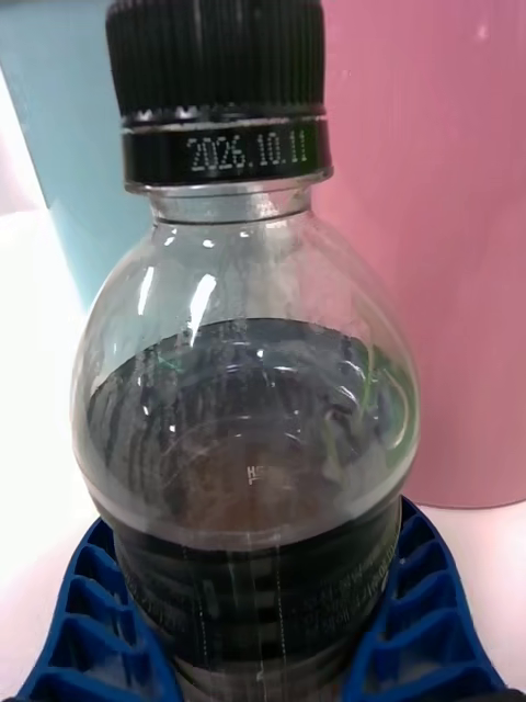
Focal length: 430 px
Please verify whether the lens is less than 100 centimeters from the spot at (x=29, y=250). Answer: Yep
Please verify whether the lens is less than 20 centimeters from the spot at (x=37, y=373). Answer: Nope
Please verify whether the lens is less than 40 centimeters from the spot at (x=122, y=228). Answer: Yep
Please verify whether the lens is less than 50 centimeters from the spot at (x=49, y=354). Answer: Yep
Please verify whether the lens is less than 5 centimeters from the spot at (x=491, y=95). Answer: Nope
